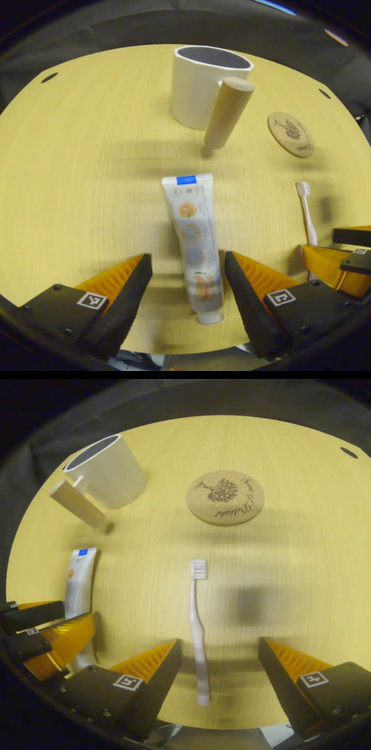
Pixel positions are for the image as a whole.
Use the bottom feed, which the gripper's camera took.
Input: Compared to the toothbrush seen at 198,626, how much farther from the lens is the coaster seen at 225,498 in metres? Digits only.
Output: 0.025
Input: Compared to point 281,600, how much farther from the lens is point 291,504 in metres? Digits only.
Output: 0.021
Input: So how far is the coaster seen at 225,498 from the toothbrush seen at 198,626 in metres? Digits only.
Output: 0.133
Input: Does the camera see point 205,502 from a shorter distance than point 277,592?
Output: nope
Input: What depth does the camera see point 185,683 at in metres? Digits only.
Output: 0.116
Input: Camera distance of point 343,583 in metres? Digits only.
Output: 0.105
Input: Is point 198,525 more than 0.07 metres from where the picture was taken?
Output: yep
